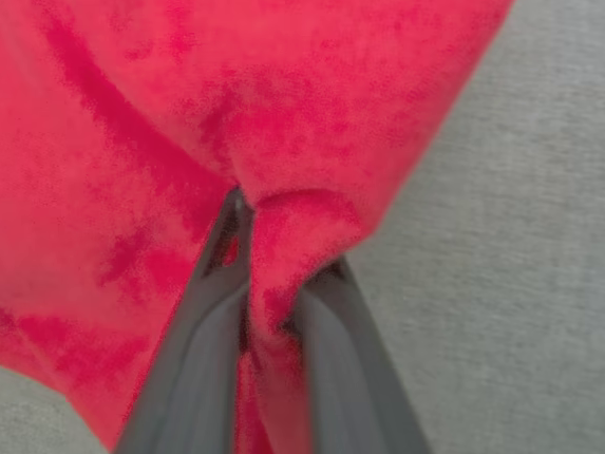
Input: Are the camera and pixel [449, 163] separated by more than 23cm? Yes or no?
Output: No.
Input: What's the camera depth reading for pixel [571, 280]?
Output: 16.1cm.
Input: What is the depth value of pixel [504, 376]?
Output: 16.3cm.
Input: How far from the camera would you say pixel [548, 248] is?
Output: 16.2cm.
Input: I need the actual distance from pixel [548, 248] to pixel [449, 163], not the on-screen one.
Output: 3.9cm.
